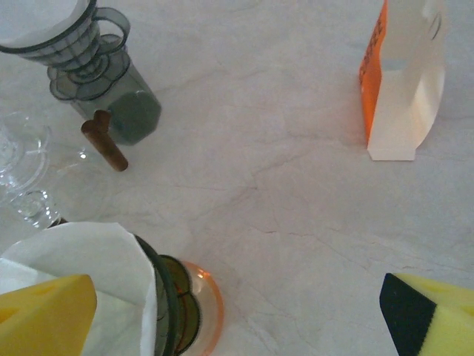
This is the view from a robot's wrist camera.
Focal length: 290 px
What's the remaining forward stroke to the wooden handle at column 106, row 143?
Still 9.1in.
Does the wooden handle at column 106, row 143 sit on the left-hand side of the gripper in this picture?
Yes
